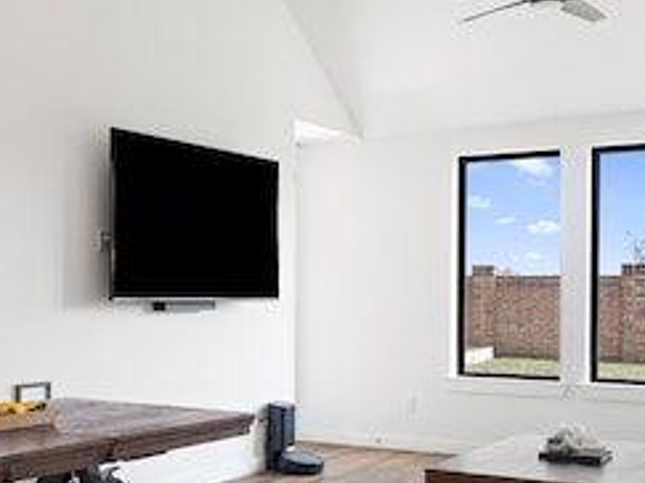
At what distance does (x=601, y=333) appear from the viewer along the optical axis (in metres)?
6.94

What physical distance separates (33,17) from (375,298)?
3.67m

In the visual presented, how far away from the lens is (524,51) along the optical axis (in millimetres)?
6544

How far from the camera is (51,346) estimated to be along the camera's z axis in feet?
16.2

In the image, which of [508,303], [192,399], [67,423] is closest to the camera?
[67,423]

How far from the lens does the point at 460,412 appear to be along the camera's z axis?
726 centimetres

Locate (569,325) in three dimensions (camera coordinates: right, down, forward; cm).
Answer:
(169, 58, 691)

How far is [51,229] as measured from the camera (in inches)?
195

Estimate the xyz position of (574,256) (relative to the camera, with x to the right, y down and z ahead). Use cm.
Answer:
(172, 11, 694)

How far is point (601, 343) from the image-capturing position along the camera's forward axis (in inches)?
273

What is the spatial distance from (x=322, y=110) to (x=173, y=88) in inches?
65.9

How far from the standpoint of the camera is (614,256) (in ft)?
22.8

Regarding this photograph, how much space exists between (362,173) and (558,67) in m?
1.82

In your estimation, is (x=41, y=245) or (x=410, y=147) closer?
(x=41, y=245)

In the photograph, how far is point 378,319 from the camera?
25.2 feet

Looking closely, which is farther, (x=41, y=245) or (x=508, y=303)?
(x=508, y=303)

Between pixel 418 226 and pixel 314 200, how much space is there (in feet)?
3.10

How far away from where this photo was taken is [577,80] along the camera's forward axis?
261 inches

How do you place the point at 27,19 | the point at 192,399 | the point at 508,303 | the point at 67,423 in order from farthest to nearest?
the point at 508,303, the point at 192,399, the point at 27,19, the point at 67,423

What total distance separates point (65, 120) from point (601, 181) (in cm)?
378

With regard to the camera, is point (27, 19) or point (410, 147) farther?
point (410, 147)

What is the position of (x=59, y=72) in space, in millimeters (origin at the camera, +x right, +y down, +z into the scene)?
(-1309, -834, 5031)

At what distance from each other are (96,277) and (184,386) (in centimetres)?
95
